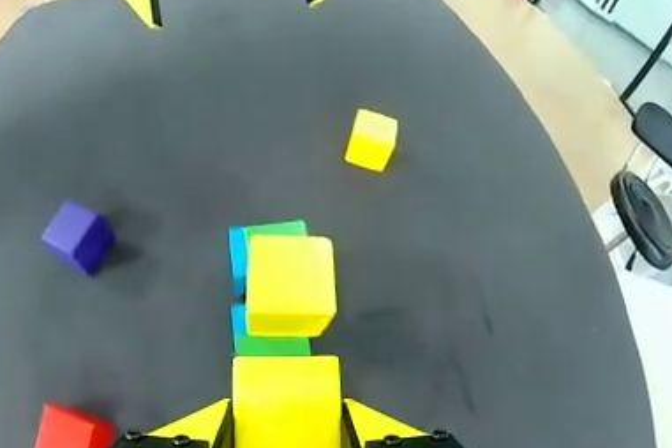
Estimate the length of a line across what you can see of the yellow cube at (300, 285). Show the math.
Real span ≈ 2.9 cm
Endpoints: (247, 285), (334, 285)
Span in the image = 334 - 247 = 87 px
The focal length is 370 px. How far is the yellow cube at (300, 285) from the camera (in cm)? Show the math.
Distance = focal length * real span / span in the image = 370 * 2.9 / 87 = 12.3 cm
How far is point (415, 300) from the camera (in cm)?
22.8
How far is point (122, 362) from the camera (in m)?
0.190
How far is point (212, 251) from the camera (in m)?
0.226
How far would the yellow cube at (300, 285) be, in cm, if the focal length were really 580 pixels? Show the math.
Distance = focal length * real span / span in the image = 580 * 2.9 / 87 = 19.3 cm
